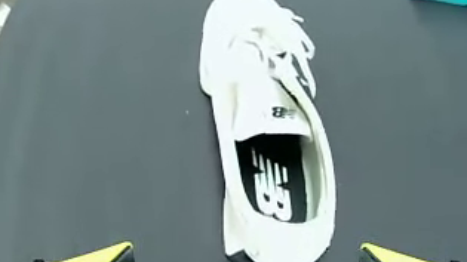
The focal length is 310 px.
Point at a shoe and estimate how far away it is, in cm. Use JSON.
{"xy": [257, 52], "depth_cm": 24.6}
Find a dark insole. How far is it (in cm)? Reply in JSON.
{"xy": [270, 157], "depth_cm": 26.0}
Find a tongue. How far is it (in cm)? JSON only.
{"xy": [266, 111], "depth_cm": 21.1}
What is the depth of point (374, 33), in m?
0.355
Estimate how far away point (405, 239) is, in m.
0.263
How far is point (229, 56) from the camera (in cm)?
24.8
